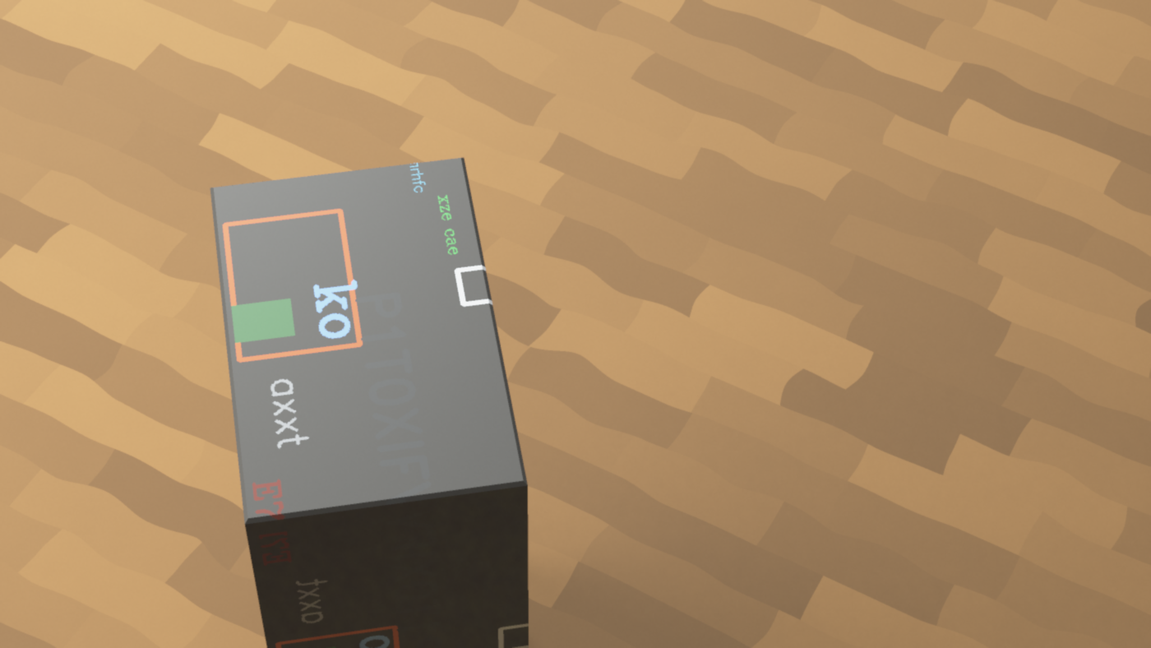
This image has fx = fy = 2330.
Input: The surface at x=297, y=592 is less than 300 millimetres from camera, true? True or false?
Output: False
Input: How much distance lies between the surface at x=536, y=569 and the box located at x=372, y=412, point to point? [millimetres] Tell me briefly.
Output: Looks like 185 millimetres.
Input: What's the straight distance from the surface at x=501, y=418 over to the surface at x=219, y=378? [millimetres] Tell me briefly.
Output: 234 millimetres
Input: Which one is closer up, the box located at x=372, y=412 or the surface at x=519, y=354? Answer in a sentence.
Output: It's the box located at x=372, y=412.
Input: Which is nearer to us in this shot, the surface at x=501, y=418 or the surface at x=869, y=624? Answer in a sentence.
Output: The surface at x=501, y=418 is closer.
